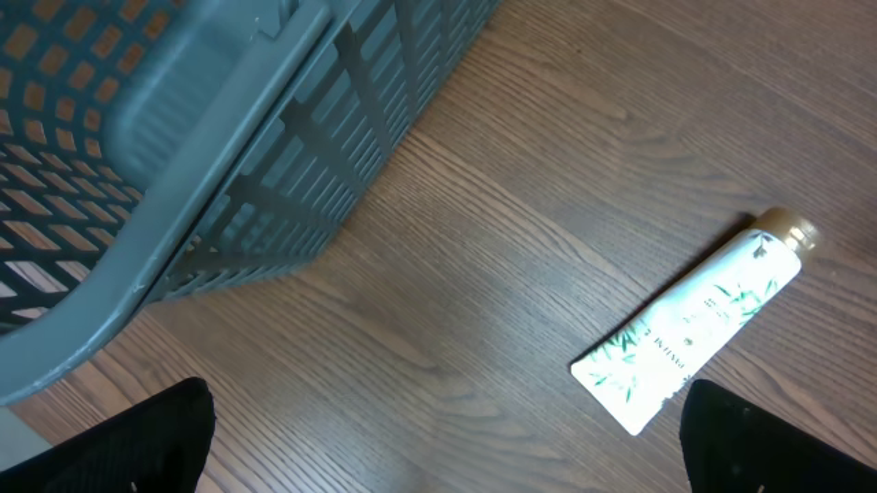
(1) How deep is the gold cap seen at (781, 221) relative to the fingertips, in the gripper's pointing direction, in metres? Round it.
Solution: 0.25m
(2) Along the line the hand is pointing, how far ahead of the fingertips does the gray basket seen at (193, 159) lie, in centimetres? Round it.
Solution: 7cm
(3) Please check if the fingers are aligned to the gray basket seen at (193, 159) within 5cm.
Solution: no
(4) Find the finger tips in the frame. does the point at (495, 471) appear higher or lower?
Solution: lower
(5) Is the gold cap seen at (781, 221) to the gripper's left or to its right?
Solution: right
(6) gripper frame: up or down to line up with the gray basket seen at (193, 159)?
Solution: up
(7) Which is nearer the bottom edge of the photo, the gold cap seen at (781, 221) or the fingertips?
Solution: the fingertips
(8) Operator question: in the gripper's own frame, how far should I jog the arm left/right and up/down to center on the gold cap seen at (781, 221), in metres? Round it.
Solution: 0.27m right / 0.06m down
